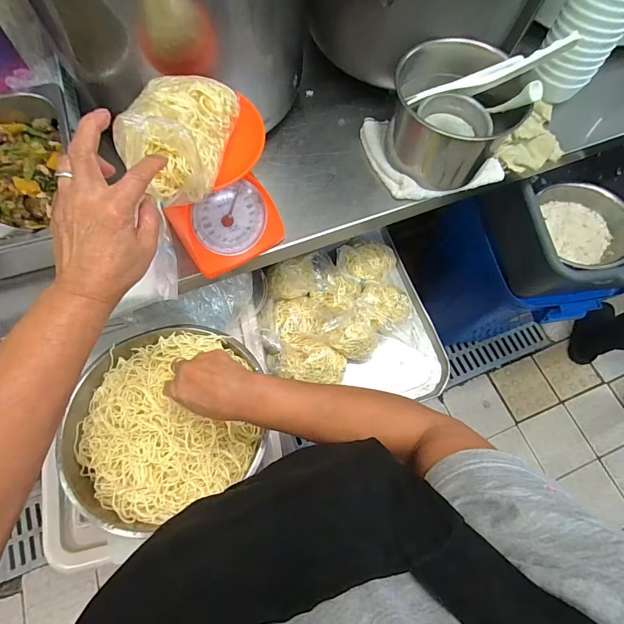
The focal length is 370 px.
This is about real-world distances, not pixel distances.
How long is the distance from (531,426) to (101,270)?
1.457 m

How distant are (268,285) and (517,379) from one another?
1.103m

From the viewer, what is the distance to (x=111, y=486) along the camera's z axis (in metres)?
0.485

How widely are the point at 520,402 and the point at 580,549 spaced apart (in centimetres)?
132.9

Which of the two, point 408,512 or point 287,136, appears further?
point 287,136

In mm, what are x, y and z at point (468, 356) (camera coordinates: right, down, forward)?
(599, 170, 1406)

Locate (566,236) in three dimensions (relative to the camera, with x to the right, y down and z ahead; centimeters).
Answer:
(59.2, -17.6, 85.5)

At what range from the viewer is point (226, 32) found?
0.508 meters

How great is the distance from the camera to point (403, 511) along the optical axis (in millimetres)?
215

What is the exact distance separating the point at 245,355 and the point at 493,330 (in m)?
1.152

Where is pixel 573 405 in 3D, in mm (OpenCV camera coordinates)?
(963, 346, 1353)

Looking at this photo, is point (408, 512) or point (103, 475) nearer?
point (408, 512)

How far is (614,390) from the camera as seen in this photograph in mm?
1371

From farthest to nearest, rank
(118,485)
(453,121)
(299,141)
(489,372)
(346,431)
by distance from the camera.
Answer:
(489,372) > (299,141) > (453,121) > (118,485) > (346,431)

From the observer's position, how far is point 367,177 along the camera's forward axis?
0.624m

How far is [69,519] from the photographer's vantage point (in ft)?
1.902

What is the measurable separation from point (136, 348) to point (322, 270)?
1.140 ft

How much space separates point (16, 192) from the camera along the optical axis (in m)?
0.512

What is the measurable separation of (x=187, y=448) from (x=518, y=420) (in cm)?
123.5

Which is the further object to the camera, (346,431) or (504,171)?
(504,171)

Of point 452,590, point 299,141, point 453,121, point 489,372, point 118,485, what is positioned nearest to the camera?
point 452,590

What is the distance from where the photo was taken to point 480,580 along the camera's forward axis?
0.560ft

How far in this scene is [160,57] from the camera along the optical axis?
18.28 inches
